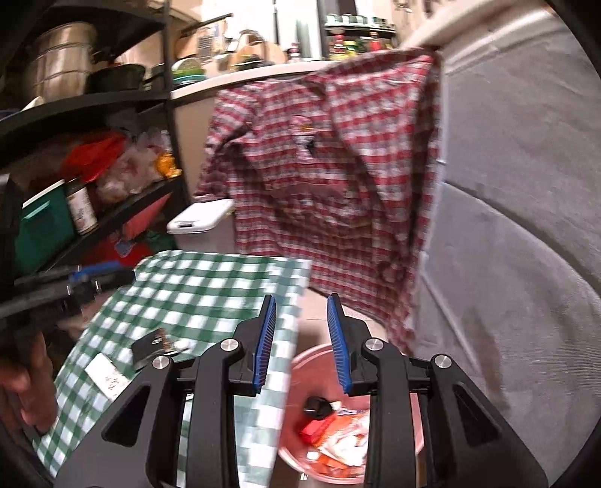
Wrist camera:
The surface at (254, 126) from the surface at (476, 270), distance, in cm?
about 75.3 cm
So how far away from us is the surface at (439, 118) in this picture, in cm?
about 33.1 cm
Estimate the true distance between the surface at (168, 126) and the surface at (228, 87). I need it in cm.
about 28.7 cm
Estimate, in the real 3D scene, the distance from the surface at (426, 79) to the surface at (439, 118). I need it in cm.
about 8.4 cm
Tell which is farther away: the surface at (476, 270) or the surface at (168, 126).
the surface at (168, 126)
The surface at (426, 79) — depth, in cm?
about 30.4 cm
